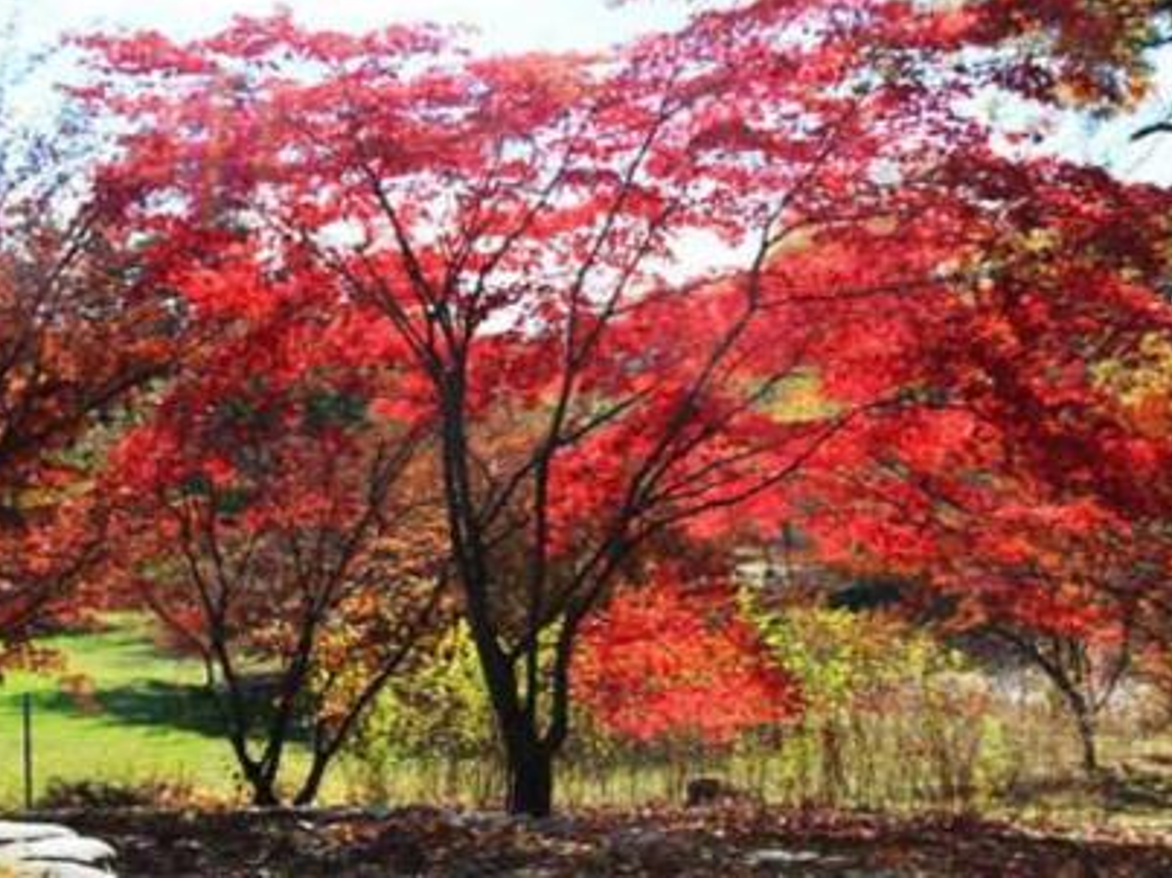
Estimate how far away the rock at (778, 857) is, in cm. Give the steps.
Opposite edges: (745, 856), (820, 857)
Actual size ≈ 31.1 cm
Size in the image = √((820 - 745)² + (857 - 856)²) = 75 px
Focal length ≈ 1640 px
Distance from the camera = focal length · actual size / size in the image = 1640 · 31.1 / 75 = 680.1 cm
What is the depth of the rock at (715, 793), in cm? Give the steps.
Opposite edges: (684, 798), (739, 793)
Actual size ≈ 40.1 cm
Size in the image = √((739 - 684)² + (798 - 793)²) = 55 px
Distance from the camera = focal length · actual size / size in the image = 1640 · 40.1 / 55 = 1195.7 cm
